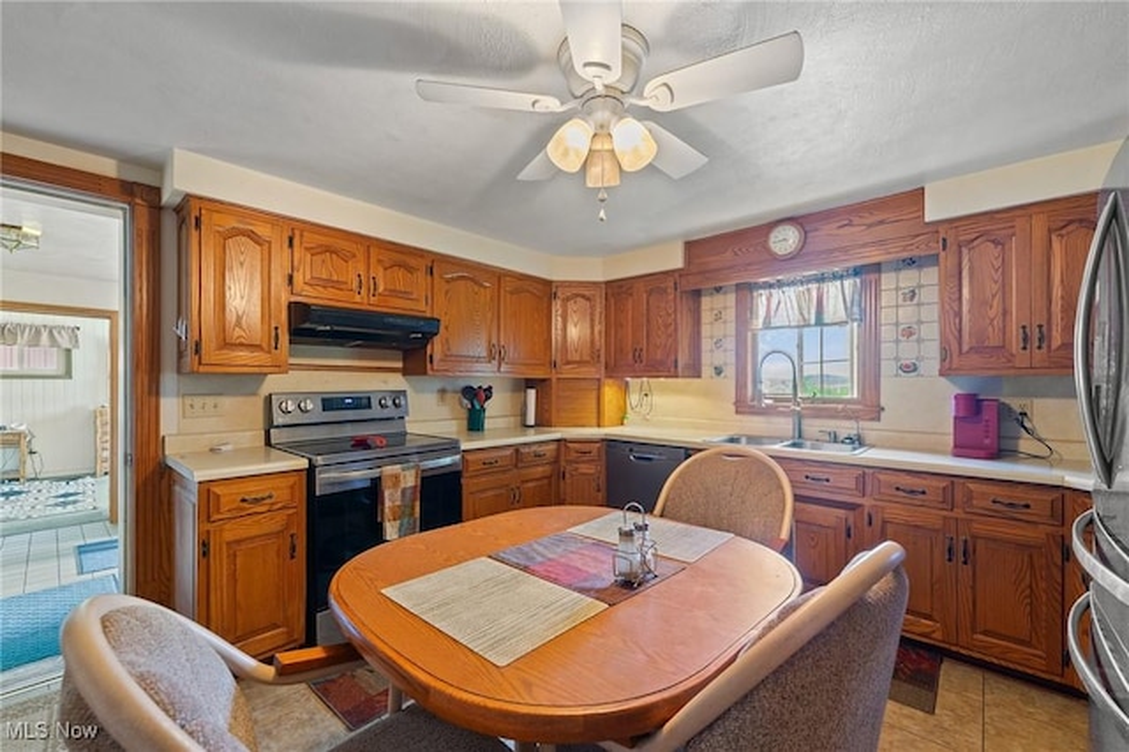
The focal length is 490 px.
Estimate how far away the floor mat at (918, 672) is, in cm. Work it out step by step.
Edge pixels: (922, 645), (910, 708)
True size ≈ 27.2 cm
Apparent size = √((922 − 910)² + (708 − 645)²) = 64 px
Depth = focal length × true size ÷ apparent size = 490 × 27.2 ÷ 64 = 208.2 cm
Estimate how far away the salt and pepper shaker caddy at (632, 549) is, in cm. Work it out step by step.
Edge pixels: (635, 502), (634, 587)
True size ≈ 21.2 cm
Apparent size = √((635 − 634)² + (587 − 502)²) = 85 px
Depth = focal length × true size ÷ apparent size = 490 × 21.2 ÷ 85 = 122.2 cm
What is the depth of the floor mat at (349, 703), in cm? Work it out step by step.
Edge pixels: (323, 704), (387, 684)
True size ≈ 27.0 cm
Apparent size = √((387 − 323)² + (704 − 684)²) = 67 px
Depth = focal length × true size ÷ apparent size = 490 × 27.0 ÷ 67 = 197.5 cm
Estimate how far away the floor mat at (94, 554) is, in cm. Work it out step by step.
Edge pixels: (75, 557), (119, 557)
True size ≈ 31.9 cm
Apparent size = 119 − 75 = 44 px
Depth = focal length × true size ÷ apparent size = 490 × 31.9 ÷ 44 = 355.2 cm
